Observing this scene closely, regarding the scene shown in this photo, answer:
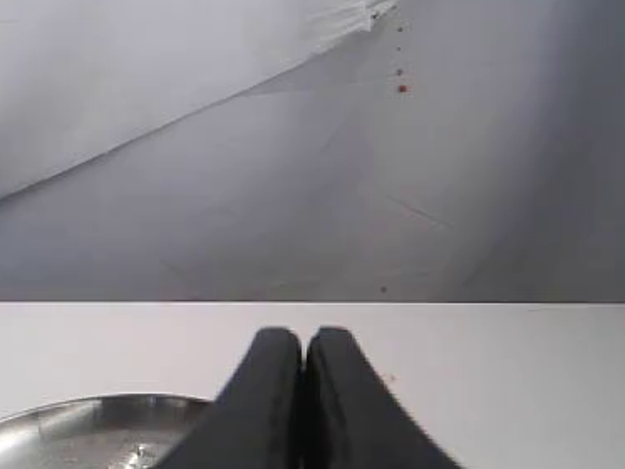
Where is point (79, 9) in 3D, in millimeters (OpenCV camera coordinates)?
(-244, -236, 853)

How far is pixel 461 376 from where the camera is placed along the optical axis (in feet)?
1.99

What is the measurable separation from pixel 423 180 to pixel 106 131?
36.1 cm

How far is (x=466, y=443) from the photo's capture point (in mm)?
530

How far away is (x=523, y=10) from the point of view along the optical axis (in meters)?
0.86

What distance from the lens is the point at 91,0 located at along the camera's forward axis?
0.85 m

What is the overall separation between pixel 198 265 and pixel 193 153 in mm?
142

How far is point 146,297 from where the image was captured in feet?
3.29

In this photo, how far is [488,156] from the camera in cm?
92.8

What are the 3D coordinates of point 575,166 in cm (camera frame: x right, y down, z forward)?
(29.4, -7.6, 93.4)

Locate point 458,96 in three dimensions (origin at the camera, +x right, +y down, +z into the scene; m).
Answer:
(0.159, -0.151, 0.901)

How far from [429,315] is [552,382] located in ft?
0.42

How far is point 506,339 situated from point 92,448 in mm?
328

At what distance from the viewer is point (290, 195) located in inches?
37.39

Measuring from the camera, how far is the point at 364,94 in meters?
0.90

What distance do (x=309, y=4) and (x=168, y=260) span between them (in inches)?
13.54

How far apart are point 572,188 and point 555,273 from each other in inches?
4.26

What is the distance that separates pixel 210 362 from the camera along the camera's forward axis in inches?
24.49
